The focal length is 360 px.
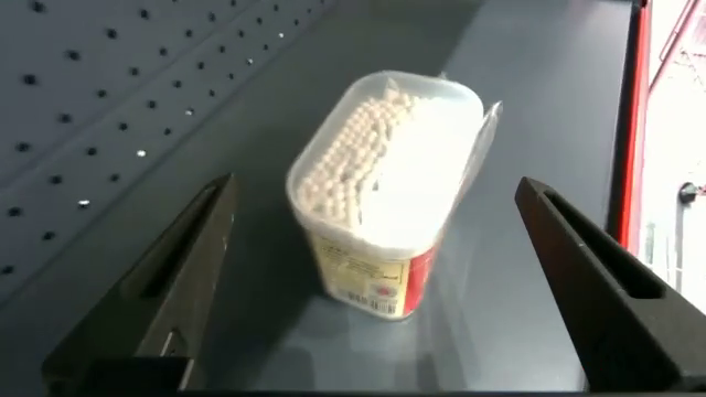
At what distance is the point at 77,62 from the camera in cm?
20.5

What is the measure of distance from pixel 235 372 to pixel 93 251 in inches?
5.17

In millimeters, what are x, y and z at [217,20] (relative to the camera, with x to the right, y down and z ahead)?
(-103, -142, 274)

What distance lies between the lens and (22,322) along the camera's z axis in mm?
203

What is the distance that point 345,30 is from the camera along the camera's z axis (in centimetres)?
36.0

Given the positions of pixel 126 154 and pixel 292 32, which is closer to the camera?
pixel 126 154

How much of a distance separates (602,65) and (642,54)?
51 millimetres

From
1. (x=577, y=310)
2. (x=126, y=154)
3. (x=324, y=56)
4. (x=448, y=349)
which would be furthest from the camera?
(x=324, y=56)

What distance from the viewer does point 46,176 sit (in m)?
0.207

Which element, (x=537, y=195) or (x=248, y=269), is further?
(x=248, y=269)

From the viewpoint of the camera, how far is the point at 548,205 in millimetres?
107

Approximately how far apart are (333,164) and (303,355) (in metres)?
0.099

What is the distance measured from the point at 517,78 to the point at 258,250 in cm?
23.6

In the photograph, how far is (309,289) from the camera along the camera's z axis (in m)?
0.197

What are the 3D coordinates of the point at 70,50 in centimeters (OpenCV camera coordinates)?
(-15.8, -8.7, 20.0)

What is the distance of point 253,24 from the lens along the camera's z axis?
304 millimetres

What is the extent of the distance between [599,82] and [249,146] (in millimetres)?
283

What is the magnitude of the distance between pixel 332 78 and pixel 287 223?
148 millimetres

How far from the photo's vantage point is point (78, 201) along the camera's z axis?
0.225 meters

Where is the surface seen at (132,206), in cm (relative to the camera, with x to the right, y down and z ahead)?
(-15.1, 0.1, 24.7)

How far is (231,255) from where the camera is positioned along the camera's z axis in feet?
0.701

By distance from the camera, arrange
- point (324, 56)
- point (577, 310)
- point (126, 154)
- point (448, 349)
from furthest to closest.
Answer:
point (324, 56) → point (126, 154) → point (448, 349) → point (577, 310)
